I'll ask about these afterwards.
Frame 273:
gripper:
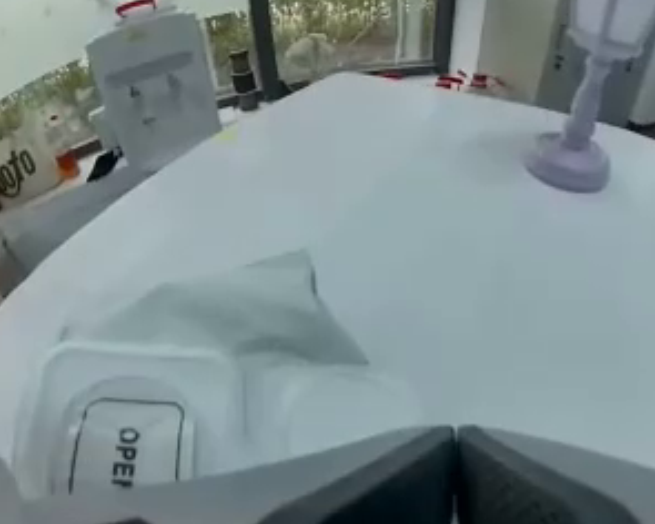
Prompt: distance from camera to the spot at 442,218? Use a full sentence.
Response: The spot at 442,218 lies at roughly 0.205 meters from the camera.

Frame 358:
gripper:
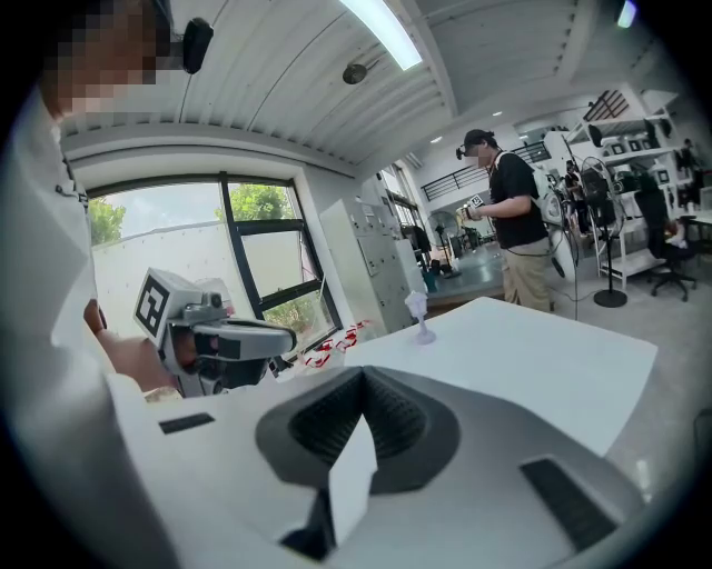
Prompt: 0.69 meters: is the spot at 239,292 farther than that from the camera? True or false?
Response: true

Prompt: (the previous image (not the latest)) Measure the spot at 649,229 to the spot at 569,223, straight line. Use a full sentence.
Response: A string stretched from the spot at 649,229 to the spot at 569,223 would measure 0.069 meters.

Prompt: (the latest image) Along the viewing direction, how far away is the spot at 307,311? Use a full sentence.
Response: Relative to the camera, the spot at 307,311 sits at a depth of 2.045 meters.

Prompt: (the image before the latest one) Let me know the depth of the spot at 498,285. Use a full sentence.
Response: The spot at 498,285 has a depth from the camera of 0.160 meters.

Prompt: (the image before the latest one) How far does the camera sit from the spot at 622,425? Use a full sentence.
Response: The spot at 622,425 appears at a camera distance of 0.095 meters.

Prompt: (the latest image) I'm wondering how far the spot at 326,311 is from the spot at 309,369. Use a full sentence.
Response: Taking depth into account, the spot at 309,369 and the spot at 326,311 are 1.061 meters apart.

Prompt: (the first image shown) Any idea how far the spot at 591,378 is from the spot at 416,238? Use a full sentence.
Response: The direct distance between the spot at 591,378 and the spot at 416,238 works out to 0.124 meters.

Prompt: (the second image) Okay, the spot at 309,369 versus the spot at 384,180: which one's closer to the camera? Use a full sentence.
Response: Of the two, the spot at 309,369 and the spot at 384,180, the one nearest the camera is the spot at 309,369.

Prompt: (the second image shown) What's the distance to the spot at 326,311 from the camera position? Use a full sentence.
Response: The spot at 326,311 appears at a camera distance of 2.237 meters.

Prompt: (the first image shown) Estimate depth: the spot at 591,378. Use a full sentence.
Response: The z-distance from the camera to the spot at 591,378 is 0.113 meters.

